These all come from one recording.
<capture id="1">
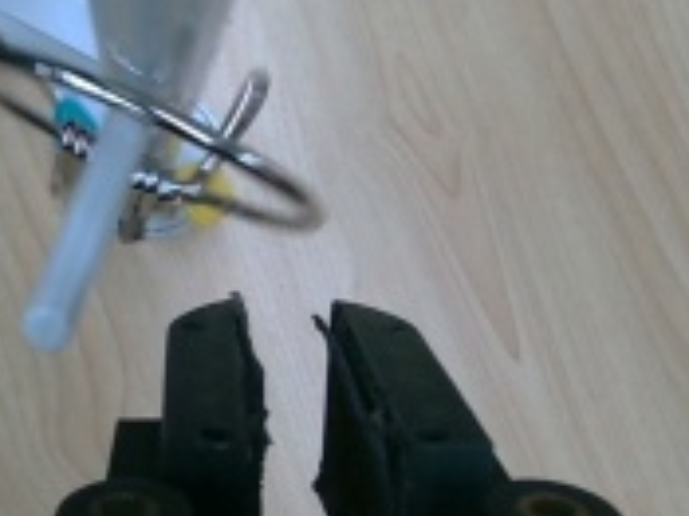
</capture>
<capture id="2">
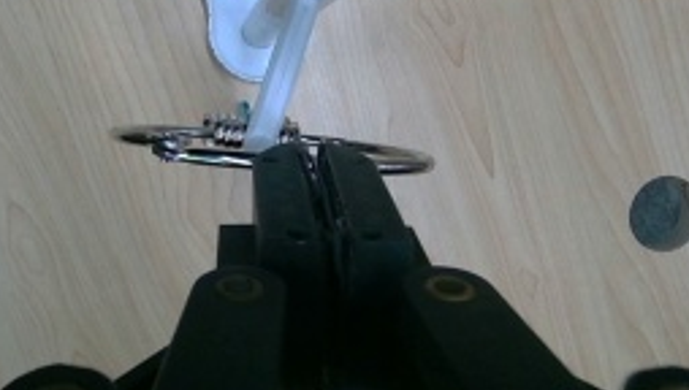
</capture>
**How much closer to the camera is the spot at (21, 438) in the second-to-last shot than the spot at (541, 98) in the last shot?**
6.5 centimetres.

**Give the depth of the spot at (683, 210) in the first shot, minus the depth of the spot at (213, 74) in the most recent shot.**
5.0 centimetres.

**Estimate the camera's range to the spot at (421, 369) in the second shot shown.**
6.8 centimetres.

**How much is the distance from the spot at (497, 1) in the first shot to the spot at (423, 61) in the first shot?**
3.8 centimetres.

